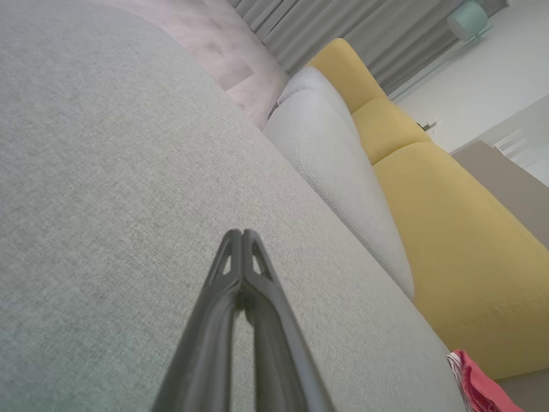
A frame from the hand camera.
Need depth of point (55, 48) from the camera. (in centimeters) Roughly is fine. Approximately 19 centimeters
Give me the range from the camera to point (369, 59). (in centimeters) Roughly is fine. Approximately 332 centimeters
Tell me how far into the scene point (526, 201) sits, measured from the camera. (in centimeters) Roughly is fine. Approximately 124 centimeters
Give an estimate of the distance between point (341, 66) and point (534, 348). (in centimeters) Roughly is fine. Approximately 247 centimeters
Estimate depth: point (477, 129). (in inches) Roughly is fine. Approximately 72 inches
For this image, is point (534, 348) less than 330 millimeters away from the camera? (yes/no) No
